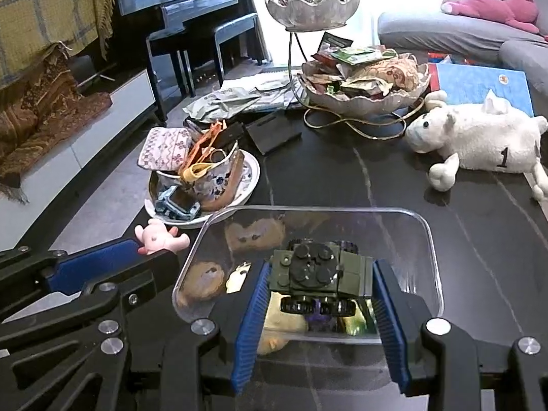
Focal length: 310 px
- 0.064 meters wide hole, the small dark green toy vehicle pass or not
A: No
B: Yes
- B
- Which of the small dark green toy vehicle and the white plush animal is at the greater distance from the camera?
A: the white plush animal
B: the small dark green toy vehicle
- A
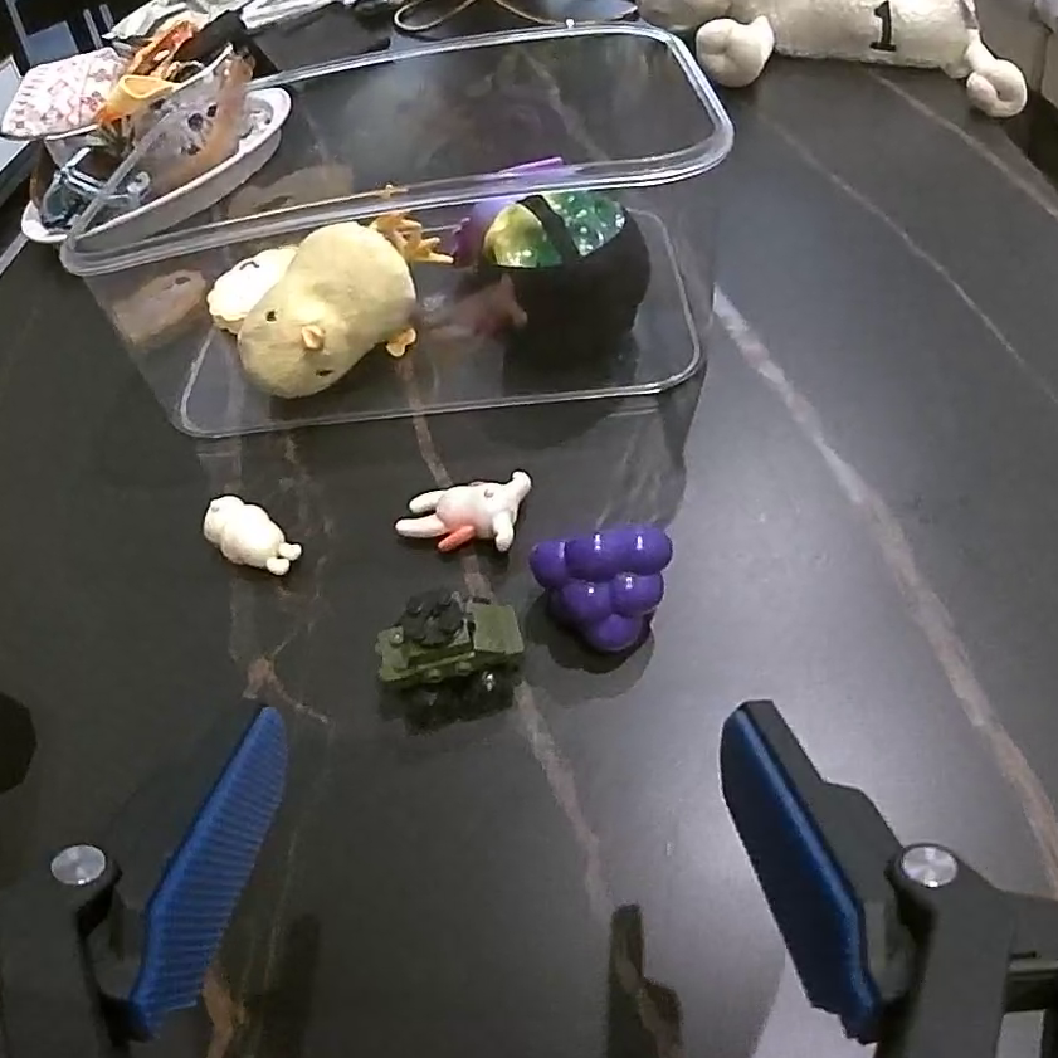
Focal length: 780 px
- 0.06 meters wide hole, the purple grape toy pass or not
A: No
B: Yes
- B
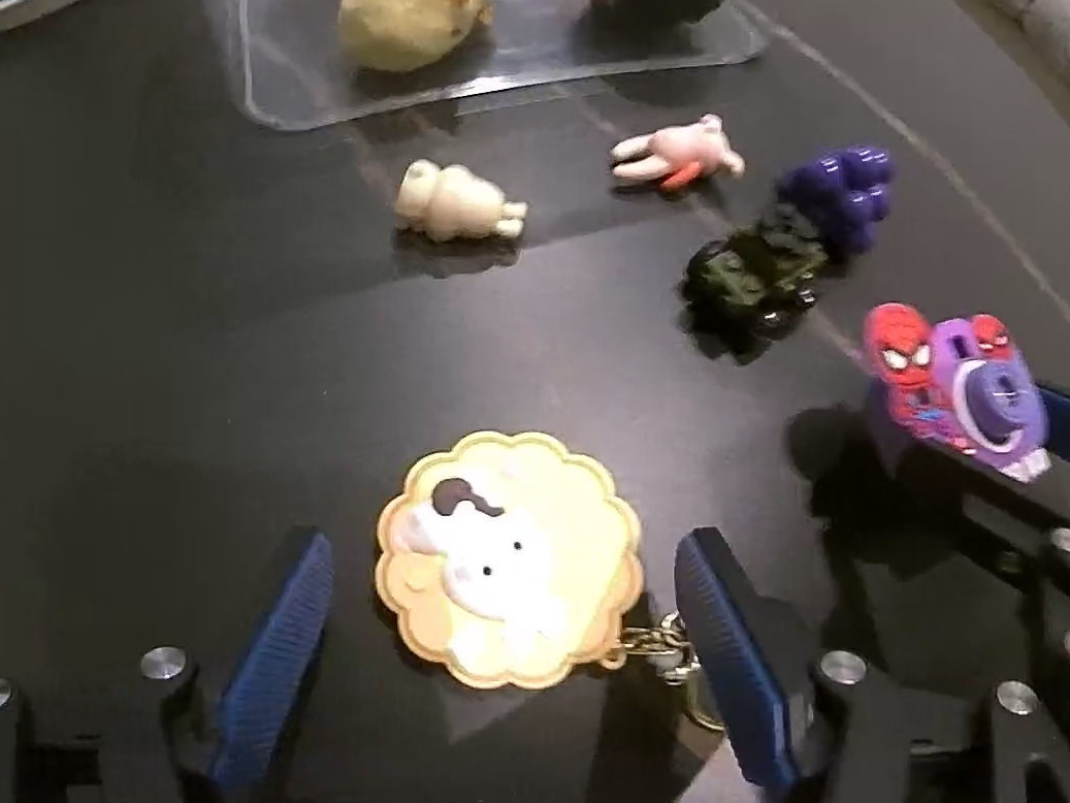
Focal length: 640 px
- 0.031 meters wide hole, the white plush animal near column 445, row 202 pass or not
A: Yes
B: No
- A
